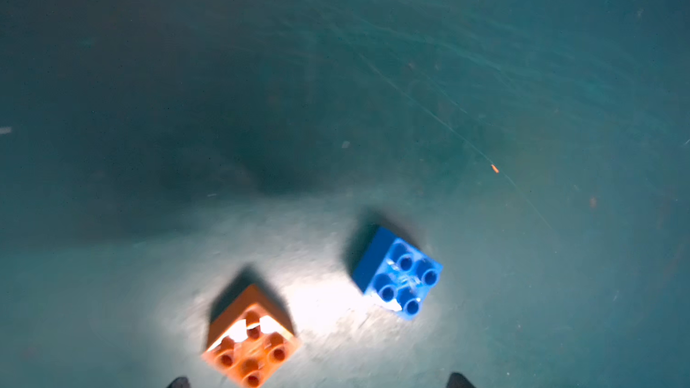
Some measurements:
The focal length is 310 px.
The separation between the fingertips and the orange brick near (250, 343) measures 2 inches.
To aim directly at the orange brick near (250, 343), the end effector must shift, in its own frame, down.
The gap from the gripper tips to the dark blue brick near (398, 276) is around 3 inches.
